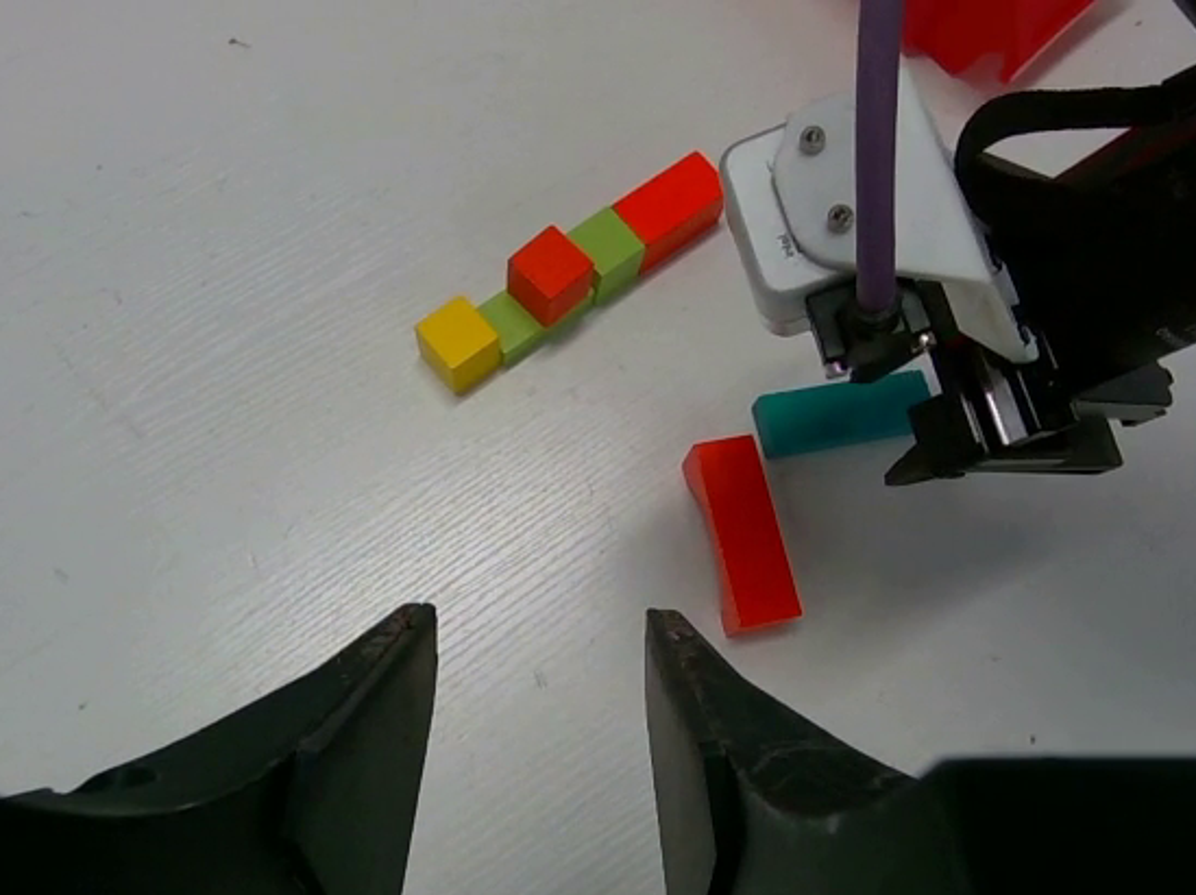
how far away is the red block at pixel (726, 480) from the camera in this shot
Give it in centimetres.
33.7 cm
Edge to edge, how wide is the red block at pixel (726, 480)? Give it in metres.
0.026 m
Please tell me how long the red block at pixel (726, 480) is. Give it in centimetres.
7.5 cm
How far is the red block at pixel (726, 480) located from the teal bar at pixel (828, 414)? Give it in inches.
2.4 in
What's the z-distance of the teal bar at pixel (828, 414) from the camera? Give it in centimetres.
36.0 cm
